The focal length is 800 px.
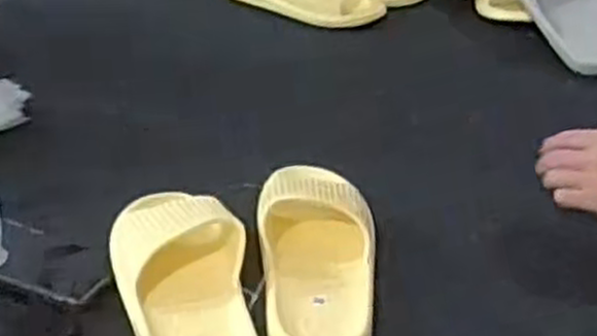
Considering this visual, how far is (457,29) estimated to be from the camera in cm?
119.3

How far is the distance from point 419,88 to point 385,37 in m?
0.151

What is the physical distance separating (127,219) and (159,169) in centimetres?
24.7

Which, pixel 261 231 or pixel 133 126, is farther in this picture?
pixel 133 126

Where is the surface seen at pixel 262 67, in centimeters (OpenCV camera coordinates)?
(-5.2, -14.6, 116.8)

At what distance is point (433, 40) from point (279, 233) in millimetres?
560

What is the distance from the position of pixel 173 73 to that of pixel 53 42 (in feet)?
0.588

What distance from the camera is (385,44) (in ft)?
3.889

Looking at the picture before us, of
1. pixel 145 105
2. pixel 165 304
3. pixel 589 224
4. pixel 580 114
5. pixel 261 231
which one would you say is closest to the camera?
pixel 165 304

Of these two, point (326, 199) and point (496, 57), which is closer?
point (326, 199)

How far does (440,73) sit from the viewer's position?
1.101 metres

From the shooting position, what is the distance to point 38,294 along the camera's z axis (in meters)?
0.657

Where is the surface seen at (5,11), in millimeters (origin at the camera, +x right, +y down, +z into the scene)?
(-437, -233, 1191)

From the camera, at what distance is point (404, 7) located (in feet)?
4.149

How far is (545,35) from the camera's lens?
1123mm

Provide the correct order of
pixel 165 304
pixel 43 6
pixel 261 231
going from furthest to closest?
pixel 43 6, pixel 261 231, pixel 165 304

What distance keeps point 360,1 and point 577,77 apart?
1.224ft

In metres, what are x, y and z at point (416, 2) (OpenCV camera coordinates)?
(0.186, -0.260, 1.272)

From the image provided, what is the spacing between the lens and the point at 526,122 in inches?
37.80

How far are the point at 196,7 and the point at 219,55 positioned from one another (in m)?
0.131

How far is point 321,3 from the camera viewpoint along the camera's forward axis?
120.7cm

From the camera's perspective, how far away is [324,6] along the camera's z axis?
1.203 m

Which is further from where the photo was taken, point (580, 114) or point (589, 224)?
point (580, 114)
